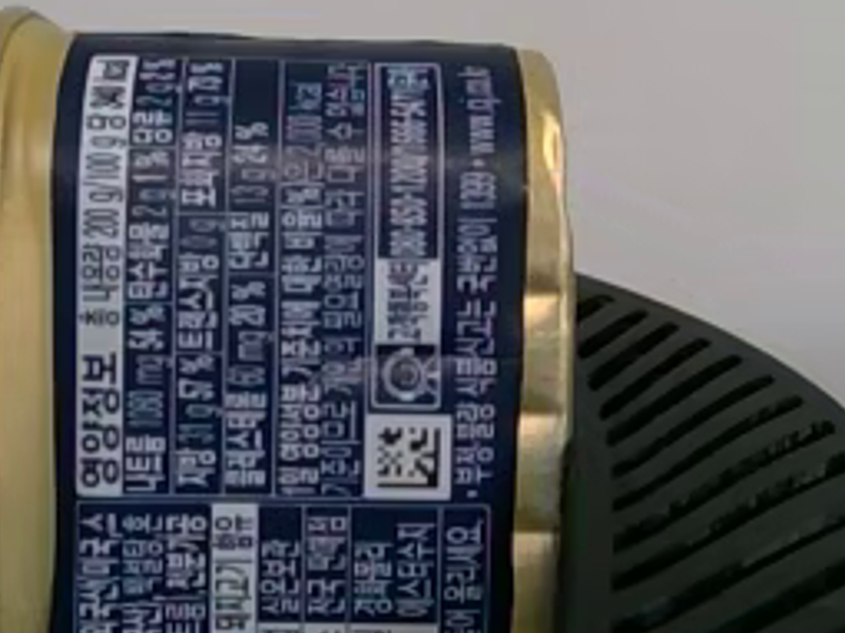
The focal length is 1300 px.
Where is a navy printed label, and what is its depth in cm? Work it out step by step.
Position in the image: (289, 220)
Edges: (61, 541), (508, 541)
Apparent span = 508 - 61 = 447 px
Actual span ≈ 3.5 cm
Distance = focal length · actual span / apparent span = 1300 · 3.5 / 447 = 10.2 cm
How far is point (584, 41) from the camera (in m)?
0.417
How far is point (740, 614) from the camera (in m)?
0.086
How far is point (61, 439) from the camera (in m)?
0.098
